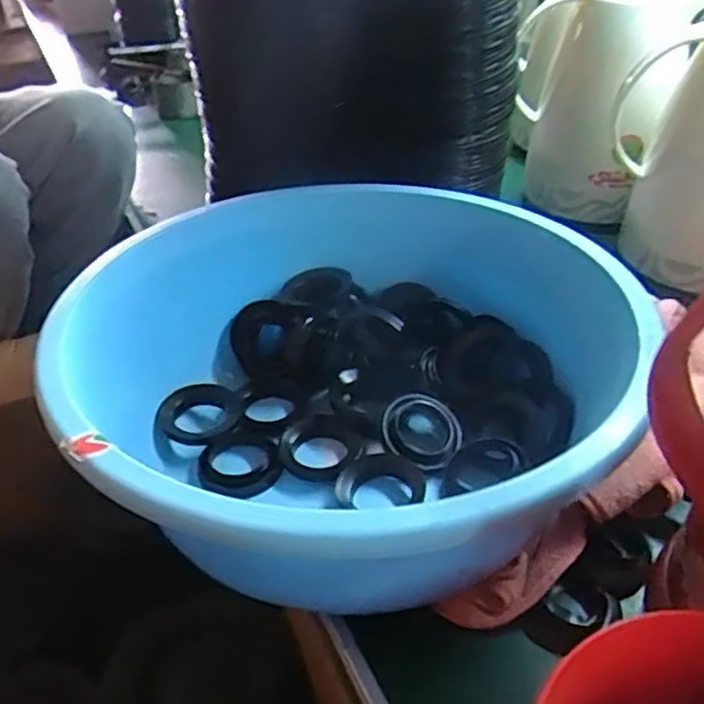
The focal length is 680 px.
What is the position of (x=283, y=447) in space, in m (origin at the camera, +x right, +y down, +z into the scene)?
(-0.050, 0.069, 0.493)

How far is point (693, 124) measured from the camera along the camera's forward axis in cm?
62.4

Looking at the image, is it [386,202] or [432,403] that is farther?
[386,202]

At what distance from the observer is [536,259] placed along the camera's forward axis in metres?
0.51

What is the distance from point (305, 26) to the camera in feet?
2.11

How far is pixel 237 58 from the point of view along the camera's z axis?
724mm

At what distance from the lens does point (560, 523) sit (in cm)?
41.8

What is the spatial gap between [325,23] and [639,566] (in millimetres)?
520

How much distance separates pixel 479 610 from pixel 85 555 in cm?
39.5

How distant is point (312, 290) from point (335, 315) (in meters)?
0.03

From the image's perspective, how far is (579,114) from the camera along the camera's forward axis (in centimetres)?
71.4

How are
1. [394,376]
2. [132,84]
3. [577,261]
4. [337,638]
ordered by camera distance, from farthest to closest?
[132,84], [394,376], [577,261], [337,638]

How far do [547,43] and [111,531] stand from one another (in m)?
0.83

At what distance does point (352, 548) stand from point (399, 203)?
350mm

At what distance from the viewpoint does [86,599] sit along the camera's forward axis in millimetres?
627

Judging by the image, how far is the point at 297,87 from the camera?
692mm

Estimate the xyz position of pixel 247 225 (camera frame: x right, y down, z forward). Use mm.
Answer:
(-86, -104, 564)

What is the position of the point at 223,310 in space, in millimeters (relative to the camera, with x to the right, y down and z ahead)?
(-109, -35, 577)

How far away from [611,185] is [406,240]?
29.0 cm

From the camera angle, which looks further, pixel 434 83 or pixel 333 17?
pixel 333 17

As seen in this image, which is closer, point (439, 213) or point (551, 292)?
point (551, 292)

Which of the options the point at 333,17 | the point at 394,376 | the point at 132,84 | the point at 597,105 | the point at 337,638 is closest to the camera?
the point at 337,638

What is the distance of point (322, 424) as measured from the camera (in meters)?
0.52
